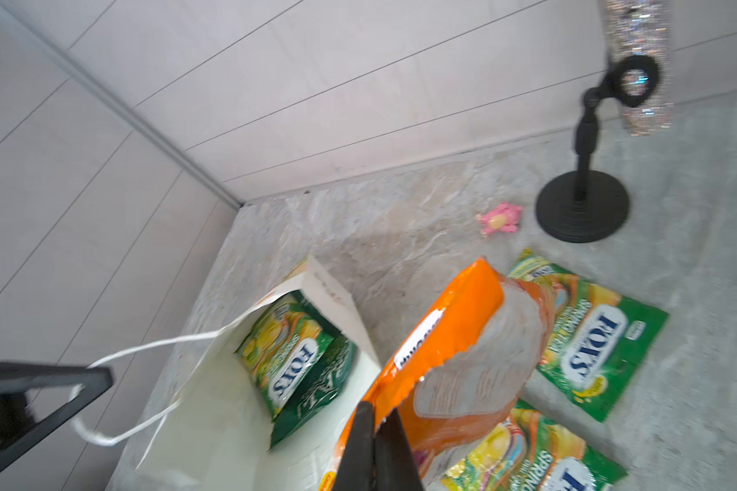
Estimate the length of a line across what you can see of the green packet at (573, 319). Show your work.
Actual size ≈ 12.3 cm
Opposite edges: (543, 374), (594, 283)
Size in the image = sqrt((594 - 543)^2 + (374 - 283)^2) = 104 px
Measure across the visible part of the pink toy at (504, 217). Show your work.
Actual size ≈ 6.2 cm
Opposite edges: (478, 221), (520, 215)
Size in the image = sqrt((520 - 478)^2 + (221 - 215)^2) = 42 px
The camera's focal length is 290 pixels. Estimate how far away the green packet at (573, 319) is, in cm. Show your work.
Distance = focal length * actual size / size in the image = 290 * 12.3 / 104 = 34.3 cm
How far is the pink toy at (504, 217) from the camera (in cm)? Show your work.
Distance = focal length * actual size / size in the image = 290 * 6.2 / 42 = 42.8 cm
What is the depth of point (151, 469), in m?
0.29
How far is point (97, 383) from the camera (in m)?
0.24
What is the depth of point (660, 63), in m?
0.24
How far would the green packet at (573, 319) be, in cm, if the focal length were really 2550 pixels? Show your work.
Distance = focal length * actual size / size in the image = 2550 * 12.3 / 104 = 301.6 cm
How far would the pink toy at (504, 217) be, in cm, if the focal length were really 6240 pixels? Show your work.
Distance = focal length * actual size / size in the image = 6240 * 6.2 / 42 = 921.1 cm
